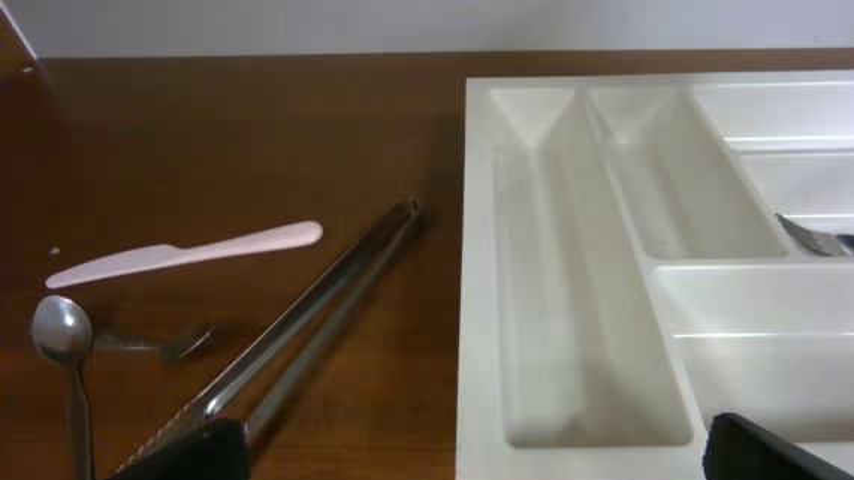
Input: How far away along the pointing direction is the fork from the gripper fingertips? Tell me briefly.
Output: The fork is 22.9 cm ahead.
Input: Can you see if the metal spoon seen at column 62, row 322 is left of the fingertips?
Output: yes
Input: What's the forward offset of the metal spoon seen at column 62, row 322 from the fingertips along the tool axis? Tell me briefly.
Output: Roughly 15.5 cm ahead of the tips.
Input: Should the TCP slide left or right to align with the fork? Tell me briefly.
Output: Right!
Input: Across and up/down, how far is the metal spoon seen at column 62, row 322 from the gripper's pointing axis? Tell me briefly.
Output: The gripper should go 23.2 cm left and 7.1 cm down.
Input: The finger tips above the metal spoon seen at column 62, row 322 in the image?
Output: No.
